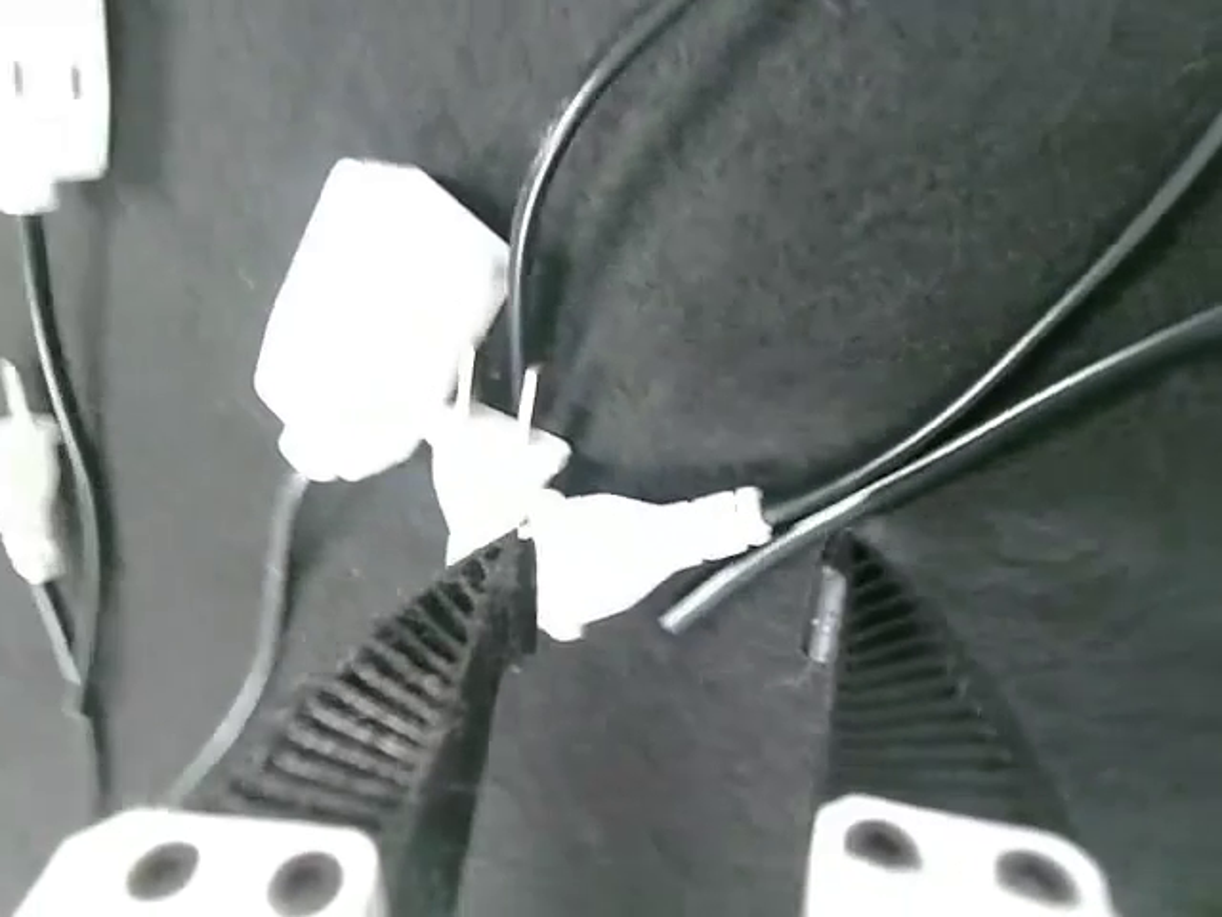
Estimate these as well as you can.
**What's the camera depth reading for the white connector located at (31, 482)?
A. 8.5 inches
B. 2.1 inches
C. 1.0 inches
D. 4.2 inches**
A

**Does the white plug block located at (392, 291) fit in 0.6 inches of space side to side?
A. Yes
B. No**
B

**Tell me the distance from the camera to the white plug block located at (392, 291).
A. 2.9 inches
B. 1.4 inches
C. 5.7 inches**
C

